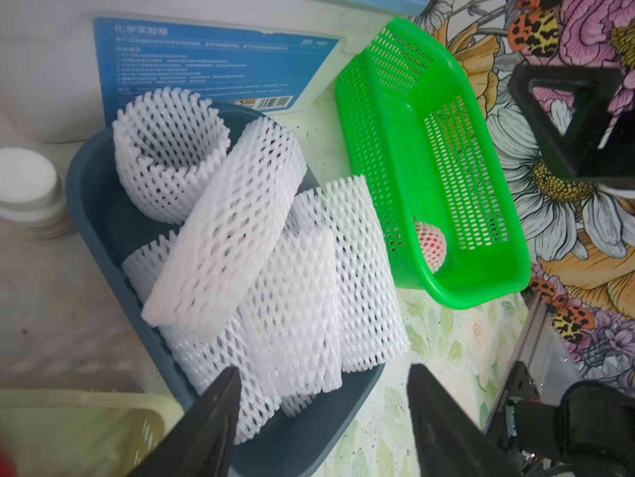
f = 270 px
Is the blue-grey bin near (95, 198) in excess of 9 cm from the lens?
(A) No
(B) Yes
(B) Yes
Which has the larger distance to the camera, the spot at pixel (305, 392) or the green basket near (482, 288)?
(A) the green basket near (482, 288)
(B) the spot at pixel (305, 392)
(A) the green basket near (482, 288)
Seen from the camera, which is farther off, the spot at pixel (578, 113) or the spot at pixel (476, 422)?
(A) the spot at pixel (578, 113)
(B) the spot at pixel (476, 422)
(B) the spot at pixel (476, 422)
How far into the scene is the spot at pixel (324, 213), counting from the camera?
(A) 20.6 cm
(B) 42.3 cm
(A) 20.6 cm
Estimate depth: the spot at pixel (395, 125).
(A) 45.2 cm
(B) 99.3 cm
(A) 45.2 cm
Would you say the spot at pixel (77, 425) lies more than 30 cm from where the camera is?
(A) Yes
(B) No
(B) No
